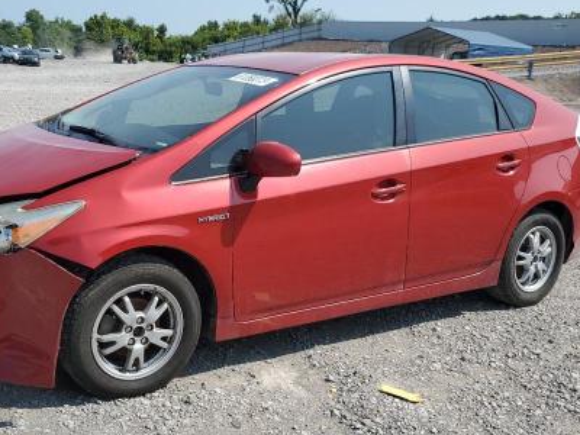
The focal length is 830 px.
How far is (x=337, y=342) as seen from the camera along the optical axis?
5064mm

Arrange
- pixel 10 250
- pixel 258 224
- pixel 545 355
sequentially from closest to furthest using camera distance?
pixel 10 250, pixel 258 224, pixel 545 355

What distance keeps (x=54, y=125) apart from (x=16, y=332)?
169cm

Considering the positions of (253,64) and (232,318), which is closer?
(232,318)

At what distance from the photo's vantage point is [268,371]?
4568 millimetres

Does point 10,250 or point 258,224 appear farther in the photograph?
point 258,224

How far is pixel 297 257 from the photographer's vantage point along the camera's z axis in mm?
4481

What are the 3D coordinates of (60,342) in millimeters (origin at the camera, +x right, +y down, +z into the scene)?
(-1067, 582, 3787)

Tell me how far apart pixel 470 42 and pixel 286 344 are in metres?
38.9

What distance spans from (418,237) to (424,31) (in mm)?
43015

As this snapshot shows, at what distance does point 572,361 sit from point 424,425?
1427 mm

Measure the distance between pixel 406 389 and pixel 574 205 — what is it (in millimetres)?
2254

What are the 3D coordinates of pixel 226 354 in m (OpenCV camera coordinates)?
(-0.36, 0.79, 4.76)

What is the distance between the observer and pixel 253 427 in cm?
391

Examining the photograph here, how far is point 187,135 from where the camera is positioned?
429cm

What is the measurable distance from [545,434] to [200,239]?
194 centimetres

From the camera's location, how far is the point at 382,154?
16.0 feet

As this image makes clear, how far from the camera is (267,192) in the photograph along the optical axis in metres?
4.33

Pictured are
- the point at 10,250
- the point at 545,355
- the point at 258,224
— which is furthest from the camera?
the point at 545,355

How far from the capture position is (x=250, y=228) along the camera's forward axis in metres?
4.27

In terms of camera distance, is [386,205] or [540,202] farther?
[540,202]

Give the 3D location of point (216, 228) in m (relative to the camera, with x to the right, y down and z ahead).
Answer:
(-0.37, 0.05, 4.16)

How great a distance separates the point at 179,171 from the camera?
4.12m
